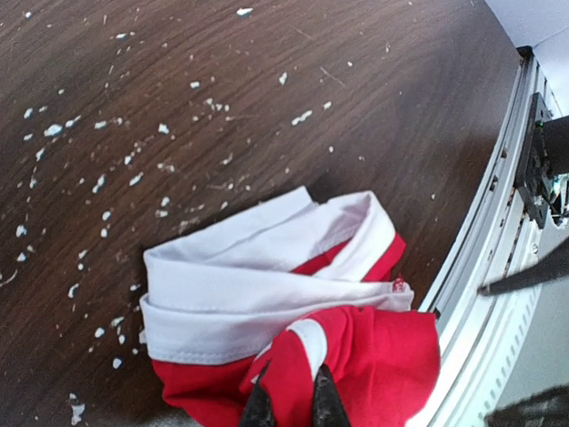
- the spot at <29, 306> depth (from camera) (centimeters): 8.2
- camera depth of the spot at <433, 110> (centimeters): 18.2
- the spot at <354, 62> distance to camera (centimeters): 15.6
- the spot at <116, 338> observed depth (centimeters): 9.5
